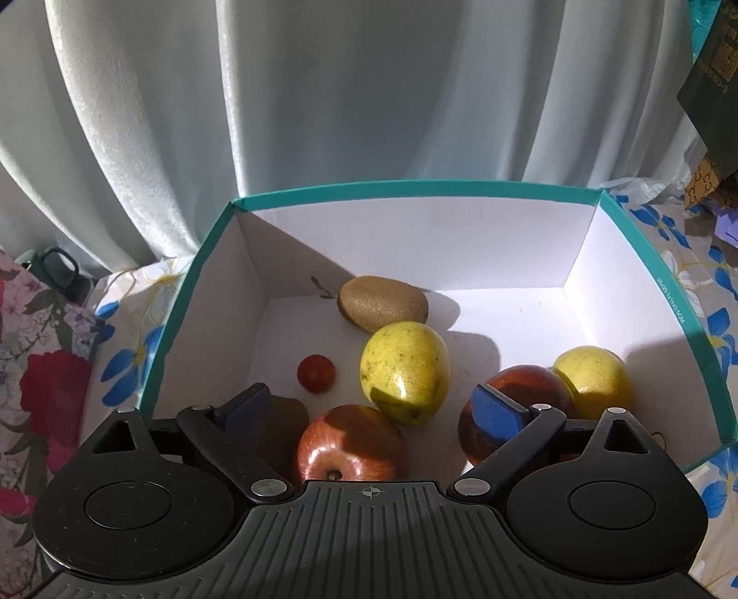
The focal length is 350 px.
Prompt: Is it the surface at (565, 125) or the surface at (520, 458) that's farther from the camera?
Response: surface at (565, 125)

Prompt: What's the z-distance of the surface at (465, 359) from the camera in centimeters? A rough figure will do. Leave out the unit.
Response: 25

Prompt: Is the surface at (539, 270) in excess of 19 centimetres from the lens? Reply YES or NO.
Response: YES

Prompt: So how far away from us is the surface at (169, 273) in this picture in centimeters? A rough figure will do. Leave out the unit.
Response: 34

